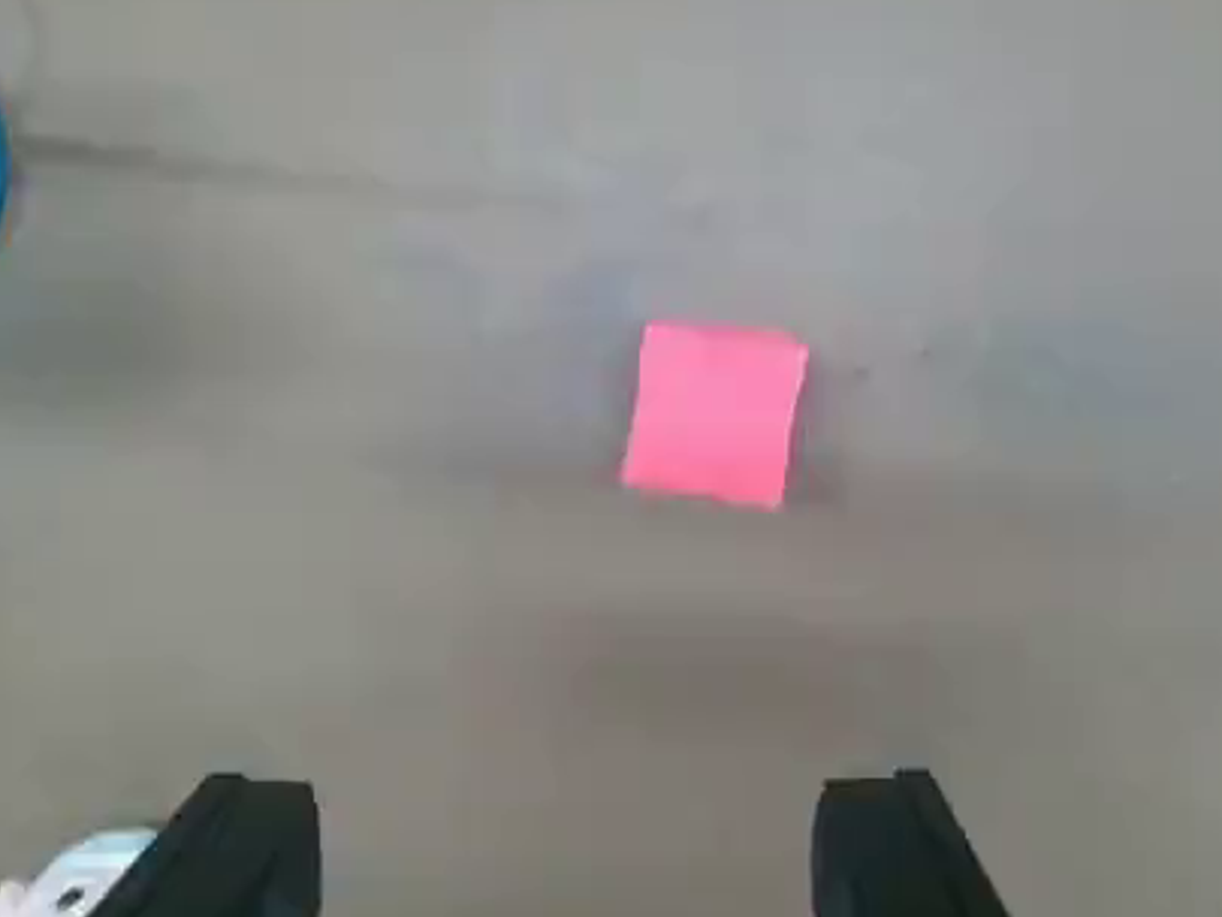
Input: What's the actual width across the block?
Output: 60 mm
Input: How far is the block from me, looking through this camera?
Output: 424 mm
